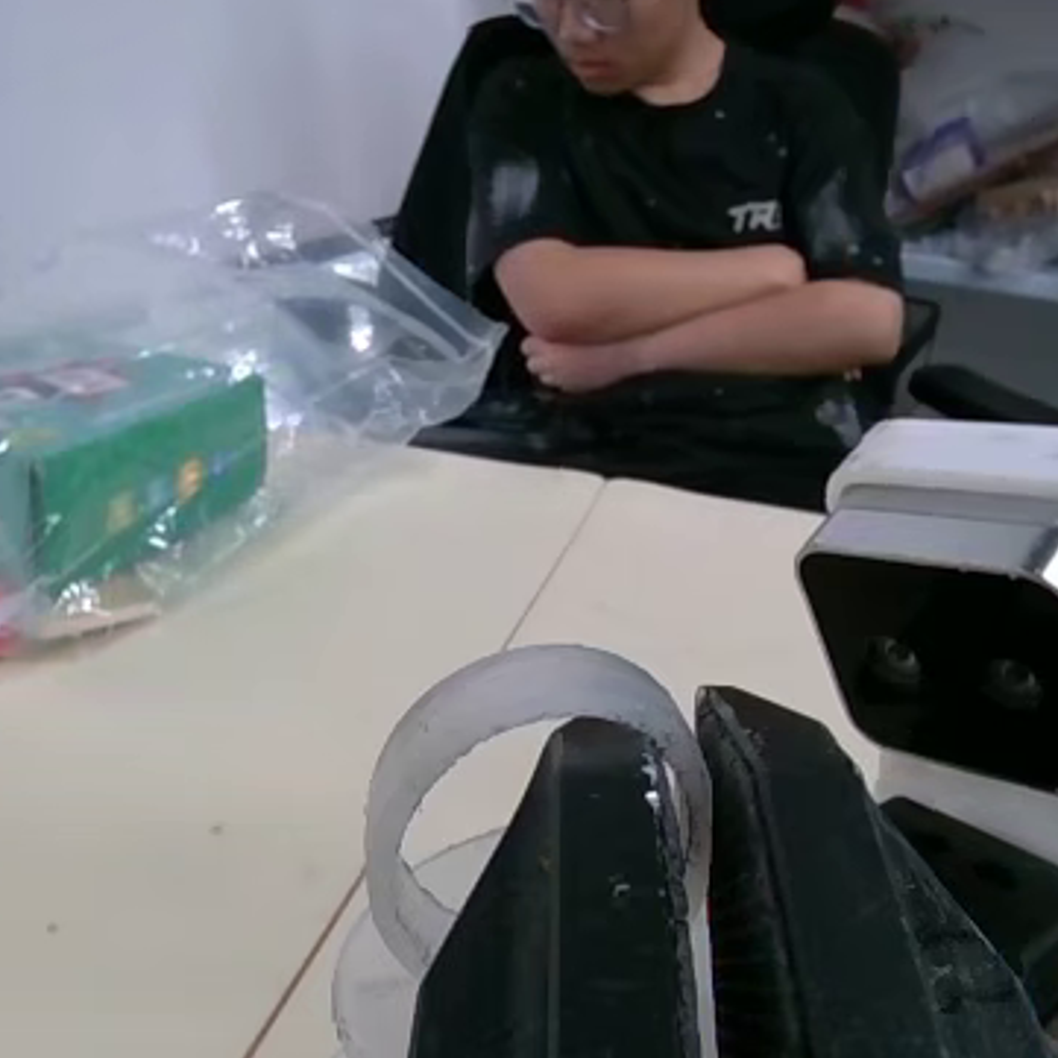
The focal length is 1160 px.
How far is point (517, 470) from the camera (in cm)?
68.1
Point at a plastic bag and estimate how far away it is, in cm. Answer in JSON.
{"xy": [36, 476], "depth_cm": 44.2}
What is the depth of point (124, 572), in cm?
49.9
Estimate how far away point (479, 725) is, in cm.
9.5
